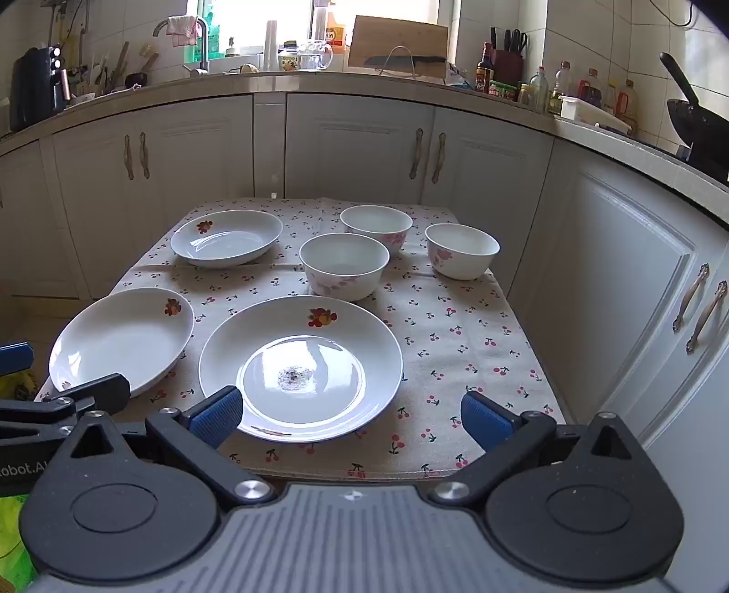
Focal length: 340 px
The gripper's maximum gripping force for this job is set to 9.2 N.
Q1. How far from the camera would you say the spot at pixel x=315, y=330 is, in inches?
A1. 14.4 in

Q2. The spot at pixel x=363, y=289 and the spot at pixel x=487, y=122: which of them is farther from the lens?
A2. The spot at pixel x=487, y=122

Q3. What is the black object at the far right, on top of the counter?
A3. It is a black frying pan or wok with a long handle.

Q4. is the camera less than 6.2 in away from the spot at pixel x=337, y=365
True or false?
A4. False

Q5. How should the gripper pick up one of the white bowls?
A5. Gently, by the rim

Q6. Which is the more faraway one, the spot at pixel x=205, y=85 or the bowls at pixel x=346, y=264?
A6. The spot at pixel x=205, y=85

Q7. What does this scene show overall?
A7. A kitchen with pale cabinets and a curved countertop holding bottles, utensils and a pan. In front of the cabinets, white plates and bowls are set out on a patterned cloth. Dark gripper fingers with blue pads reach in from the bottom of the view.

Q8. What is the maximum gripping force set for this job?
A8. The maximum gripping force is set to 9.2 N.

